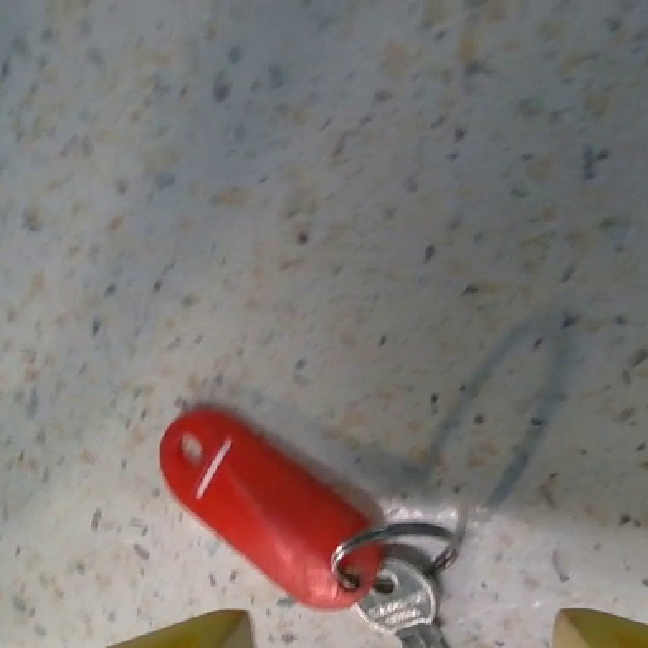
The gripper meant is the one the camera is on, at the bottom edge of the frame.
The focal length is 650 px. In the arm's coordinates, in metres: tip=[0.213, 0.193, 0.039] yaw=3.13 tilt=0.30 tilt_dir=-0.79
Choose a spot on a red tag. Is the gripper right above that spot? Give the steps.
Red tag: pixel (283, 519)
Spot straight below the gripper: (437, 550)
Offset right in the picture ≈ -0.028 m
Offset up in the picture ≈ 0.007 m
Picture right, in the arm's axes = (cos(yaw), sin(yaw)) = (cos(3.13), sin(3.13)) = (-1.000, 0.012)
Picture up, in the arm's axes = (-sin(yaw), cos(yaw)) = (-0.012, -1.000)
Move = offset right · picture right + offset up · picture up = -0.028 · (-1.000, 0.012) + 0.007 · (-0.012, -1.000) = (0.028, -0.007) m
Goal = tip + move = (0.213, 0.193) + (0.028, -0.007) = (0.241, 0.186) m
Length of the move = √(0.028² + (-0.007)²) = 0.029 m
Lined up (within 0.02 m)? 0.029 ≥ 0.02, so no
